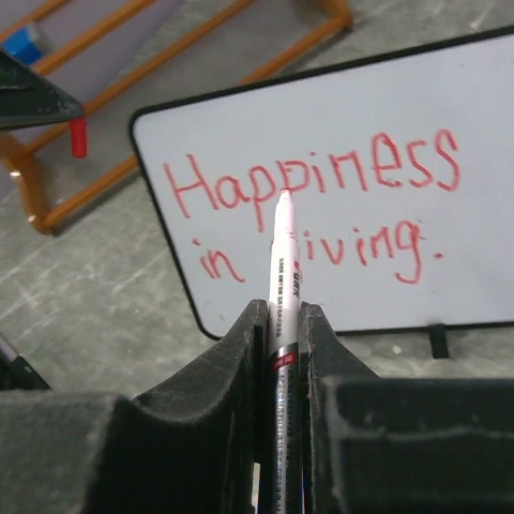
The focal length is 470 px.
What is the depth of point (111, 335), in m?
0.504
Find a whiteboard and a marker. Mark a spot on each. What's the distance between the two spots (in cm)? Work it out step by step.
Whiteboard: at (404, 138), depth ≈ 31.0 cm
Marker: at (281, 477), depth ≈ 10.3 cm
Gap across the image ≈ 14.5 cm
Depth gap = 31.0 - 10.3 = 20.7 cm
Total distance = √(gap across the image² + depth gap²) = √(14.5² + 20.7²) = 25.3 cm
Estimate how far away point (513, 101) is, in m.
0.285
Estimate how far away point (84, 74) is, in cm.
71.6
